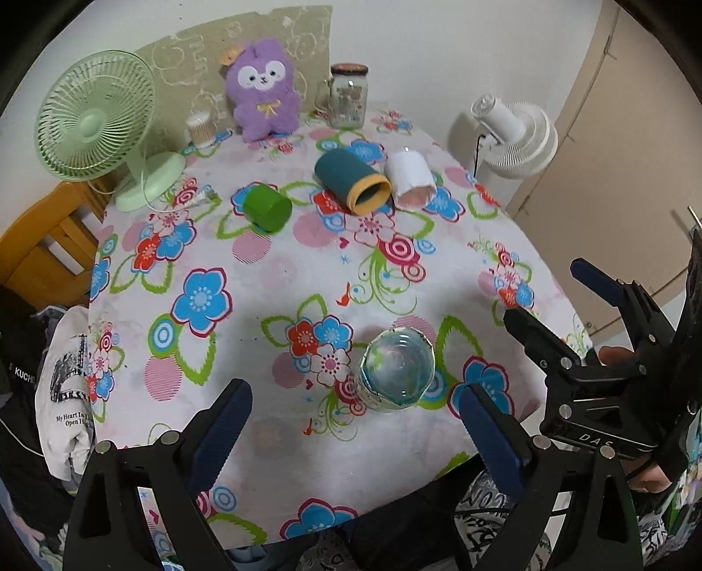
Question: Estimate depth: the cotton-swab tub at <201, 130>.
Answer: About 40.0cm.

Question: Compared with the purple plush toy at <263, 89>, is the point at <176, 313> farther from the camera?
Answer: No.

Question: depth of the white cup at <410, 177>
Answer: About 32.4cm.

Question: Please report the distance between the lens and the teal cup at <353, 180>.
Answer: About 32.2cm.

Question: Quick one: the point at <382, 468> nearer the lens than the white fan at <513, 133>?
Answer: Yes.

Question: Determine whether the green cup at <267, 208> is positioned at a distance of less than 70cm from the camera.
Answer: Yes.

